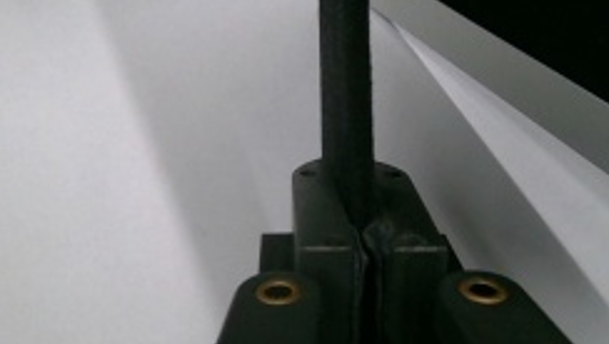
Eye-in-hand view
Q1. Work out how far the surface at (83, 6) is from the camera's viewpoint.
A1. approximately 0.237 metres

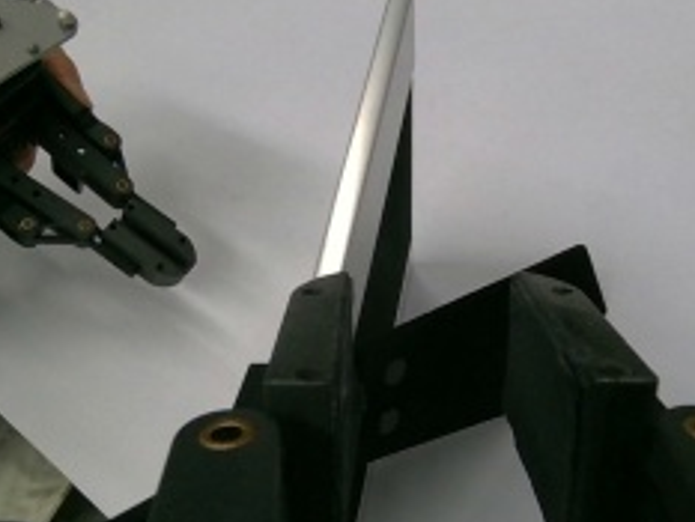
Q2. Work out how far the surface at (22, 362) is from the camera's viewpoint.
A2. approximately 0.371 metres

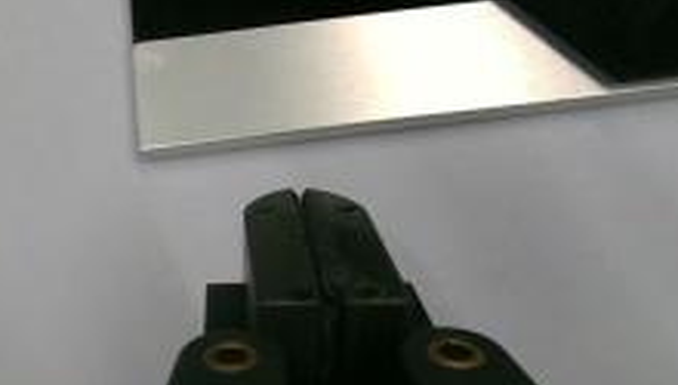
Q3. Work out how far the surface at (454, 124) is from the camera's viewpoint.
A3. approximately 0.176 metres

